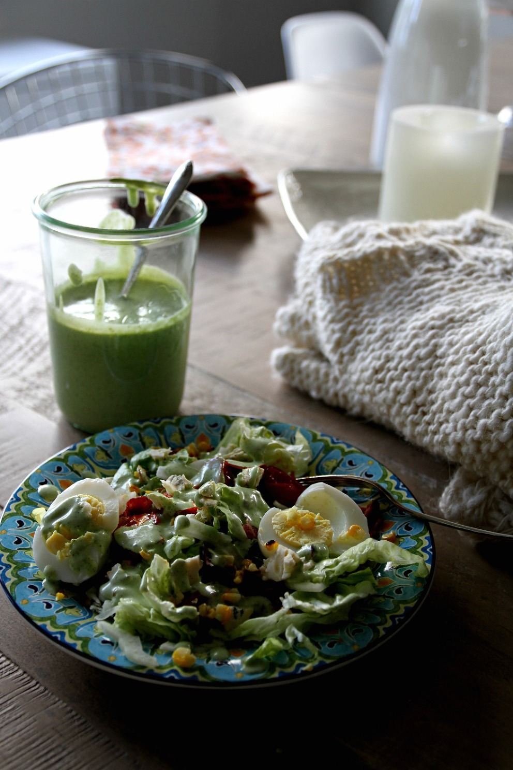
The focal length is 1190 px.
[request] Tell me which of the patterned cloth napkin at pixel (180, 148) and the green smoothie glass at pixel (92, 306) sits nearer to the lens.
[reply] green smoothie glass
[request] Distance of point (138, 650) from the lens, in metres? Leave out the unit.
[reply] 0.532
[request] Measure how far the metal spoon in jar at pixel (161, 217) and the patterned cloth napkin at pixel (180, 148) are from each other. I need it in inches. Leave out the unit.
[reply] 17.8
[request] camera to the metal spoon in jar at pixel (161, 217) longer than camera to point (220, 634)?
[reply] Yes.
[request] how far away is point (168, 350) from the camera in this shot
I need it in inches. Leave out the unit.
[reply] 27.8
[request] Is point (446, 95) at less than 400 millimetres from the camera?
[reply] No.
